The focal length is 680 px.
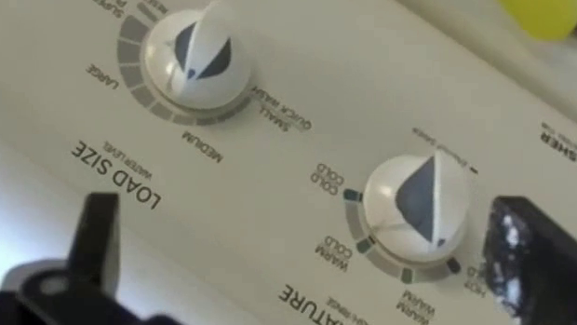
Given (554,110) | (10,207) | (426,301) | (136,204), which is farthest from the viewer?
(554,110)

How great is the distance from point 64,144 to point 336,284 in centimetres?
10.7

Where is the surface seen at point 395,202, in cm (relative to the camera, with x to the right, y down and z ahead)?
(3.6, 1.4, 25.0)

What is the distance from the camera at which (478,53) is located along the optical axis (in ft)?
1.06

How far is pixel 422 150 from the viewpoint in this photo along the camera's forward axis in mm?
271

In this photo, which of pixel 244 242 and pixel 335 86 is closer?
pixel 244 242

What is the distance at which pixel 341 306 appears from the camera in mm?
245

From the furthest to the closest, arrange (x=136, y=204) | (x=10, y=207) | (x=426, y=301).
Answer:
(x=426, y=301) → (x=136, y=204) → (x=10, y=207)

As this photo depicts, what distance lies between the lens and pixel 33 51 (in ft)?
0.76

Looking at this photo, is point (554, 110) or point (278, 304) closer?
point (278, 304)

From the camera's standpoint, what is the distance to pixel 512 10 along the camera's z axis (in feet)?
1.02

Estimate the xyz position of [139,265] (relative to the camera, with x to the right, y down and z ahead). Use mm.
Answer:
(-49, 34, 218)

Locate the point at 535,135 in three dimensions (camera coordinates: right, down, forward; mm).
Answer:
(97, -11, 294)

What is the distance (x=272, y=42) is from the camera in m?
0.26

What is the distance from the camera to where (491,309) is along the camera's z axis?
0.860 feet

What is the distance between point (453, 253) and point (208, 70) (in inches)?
4.40

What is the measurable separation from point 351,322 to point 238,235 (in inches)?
1.93

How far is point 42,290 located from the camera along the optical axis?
0.11m

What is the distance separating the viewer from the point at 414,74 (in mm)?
283

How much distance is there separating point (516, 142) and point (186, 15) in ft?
0.46

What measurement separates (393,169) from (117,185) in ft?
0.33

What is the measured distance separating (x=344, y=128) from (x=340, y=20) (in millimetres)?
47
